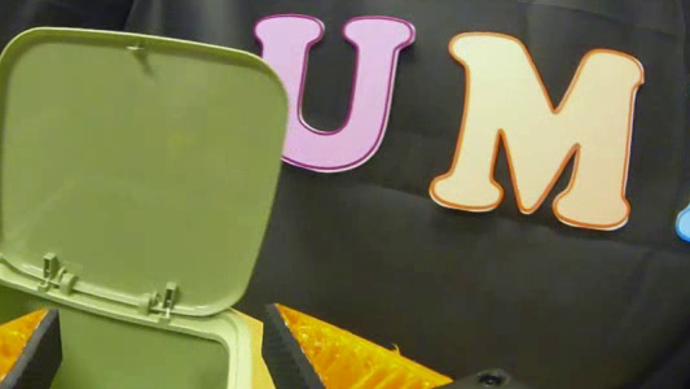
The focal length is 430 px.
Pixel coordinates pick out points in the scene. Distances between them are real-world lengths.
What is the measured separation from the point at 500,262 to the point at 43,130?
1.958 feet

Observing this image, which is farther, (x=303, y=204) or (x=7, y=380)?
(x=303, y=204)

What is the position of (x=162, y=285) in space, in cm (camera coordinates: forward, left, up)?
(23.8, 10.7, -6.5)

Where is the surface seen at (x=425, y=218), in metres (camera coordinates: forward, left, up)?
(0.642, -0.125, -0.040)

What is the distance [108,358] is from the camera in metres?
0.24

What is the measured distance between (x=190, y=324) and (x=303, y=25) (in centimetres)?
63.0

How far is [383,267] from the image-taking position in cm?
66.8

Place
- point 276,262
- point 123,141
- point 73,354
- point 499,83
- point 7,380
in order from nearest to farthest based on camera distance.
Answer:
point 7,380 → point 123,141 → point 73,354 → point 499,83 → point 276,262

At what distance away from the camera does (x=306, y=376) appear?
0.11 metres

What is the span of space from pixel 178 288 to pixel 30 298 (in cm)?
10.2

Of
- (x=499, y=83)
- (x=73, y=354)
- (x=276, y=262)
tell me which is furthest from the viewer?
(x=276, y=262)

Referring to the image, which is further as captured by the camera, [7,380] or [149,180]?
[149,180]

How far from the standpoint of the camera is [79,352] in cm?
24.0

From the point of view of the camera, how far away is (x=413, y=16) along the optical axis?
0.64 metres

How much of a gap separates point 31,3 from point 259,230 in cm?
82.5

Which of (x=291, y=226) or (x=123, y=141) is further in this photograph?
(x=291, y=226)

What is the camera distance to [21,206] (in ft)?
0.64

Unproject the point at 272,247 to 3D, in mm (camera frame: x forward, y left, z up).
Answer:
(739, 123, -103)

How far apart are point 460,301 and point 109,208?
549mm

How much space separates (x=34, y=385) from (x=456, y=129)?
614mm

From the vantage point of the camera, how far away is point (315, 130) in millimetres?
699

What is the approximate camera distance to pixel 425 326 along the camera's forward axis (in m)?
0.65

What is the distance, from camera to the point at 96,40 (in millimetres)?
166
